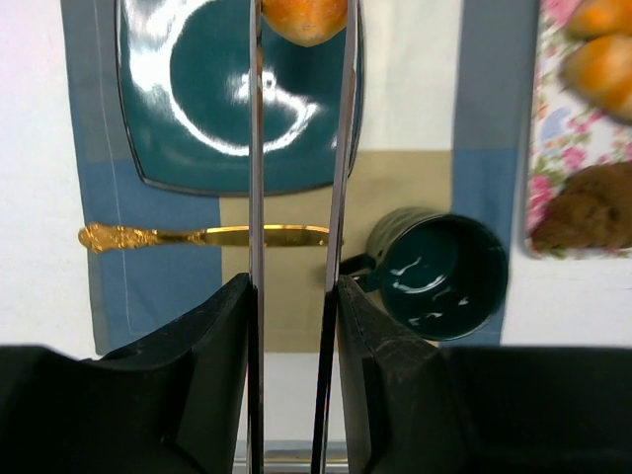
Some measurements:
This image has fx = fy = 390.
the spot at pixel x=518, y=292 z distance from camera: 0.353 meters
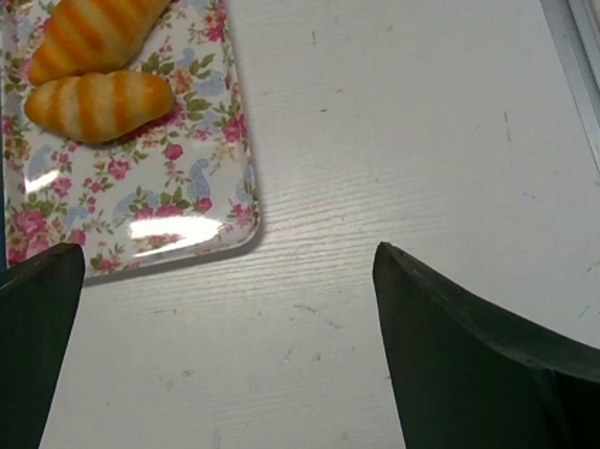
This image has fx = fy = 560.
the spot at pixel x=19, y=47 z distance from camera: 0.497 meters
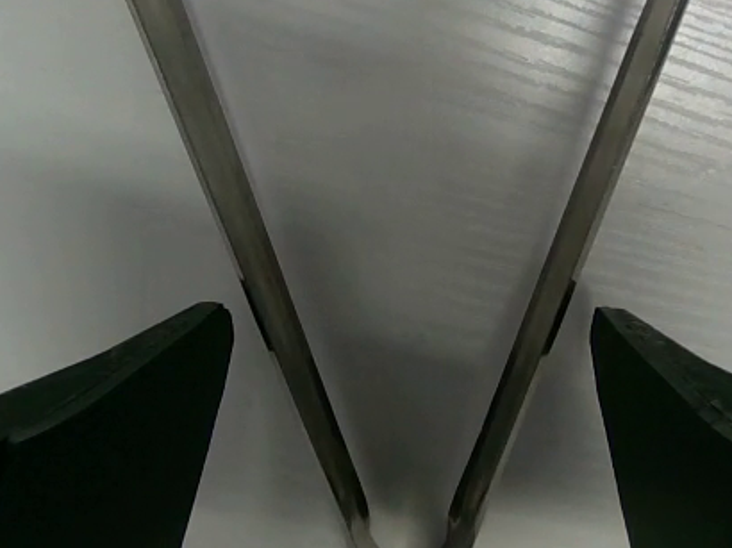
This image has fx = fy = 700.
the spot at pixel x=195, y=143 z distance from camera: 0.155 meters
